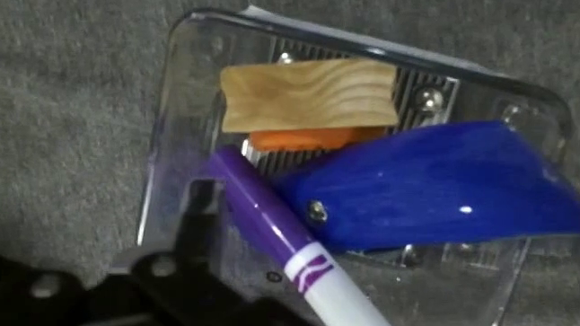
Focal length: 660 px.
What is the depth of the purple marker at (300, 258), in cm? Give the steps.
Real span ~ 1.4 cm
Opposite edges: (285, 272), (319, 242)
Span in the image = sqrt((319 - 285)**2 + (272 - 242)**2) = 45 px
Distance from the camera = focal length * real span / span in the image = 660 * 1.4 / 45 = 20.5 cm
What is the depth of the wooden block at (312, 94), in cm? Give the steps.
Real span ~ 5.0 cm
Opposite edges: (225, 98), (391, 91)
Span in the image = sqrt((391 - 225)**2 + (98 - 91)**2) = 166 px
Distance from the camera = focal length * real span / span in the image = 660 * 5.0 / 166 = 19.9 cm
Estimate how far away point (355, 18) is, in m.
0.23
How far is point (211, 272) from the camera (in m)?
0.12
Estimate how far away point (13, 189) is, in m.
0.28
